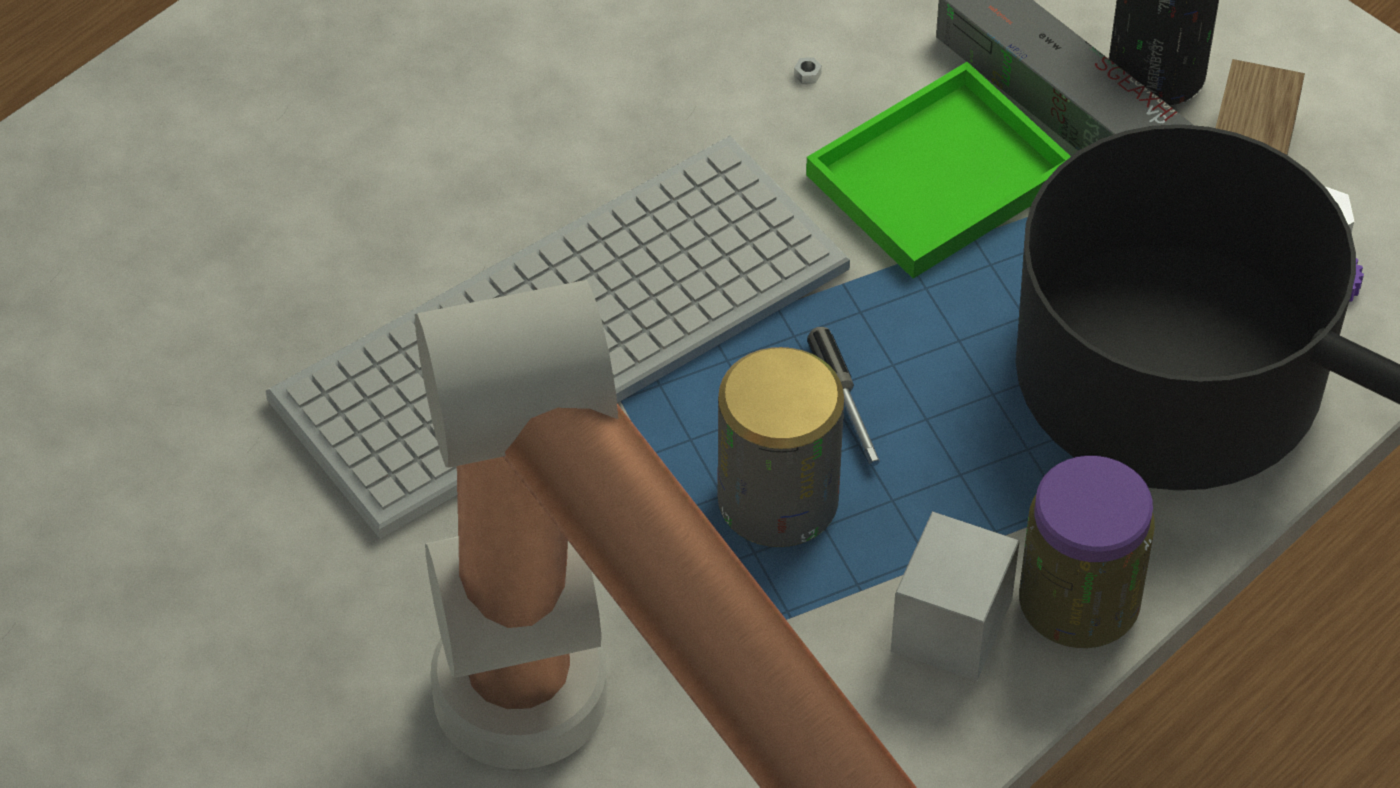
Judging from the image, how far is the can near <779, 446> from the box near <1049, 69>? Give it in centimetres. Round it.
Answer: 40
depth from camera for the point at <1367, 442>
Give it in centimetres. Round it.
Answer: 221
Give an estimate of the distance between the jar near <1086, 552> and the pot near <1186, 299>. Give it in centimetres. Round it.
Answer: 29
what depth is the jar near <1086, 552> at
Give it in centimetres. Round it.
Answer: 204
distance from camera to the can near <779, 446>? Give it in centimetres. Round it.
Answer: 207
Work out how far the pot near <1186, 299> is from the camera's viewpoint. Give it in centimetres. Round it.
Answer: 227
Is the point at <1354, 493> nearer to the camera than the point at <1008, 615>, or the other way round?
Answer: point at <1008, 615>
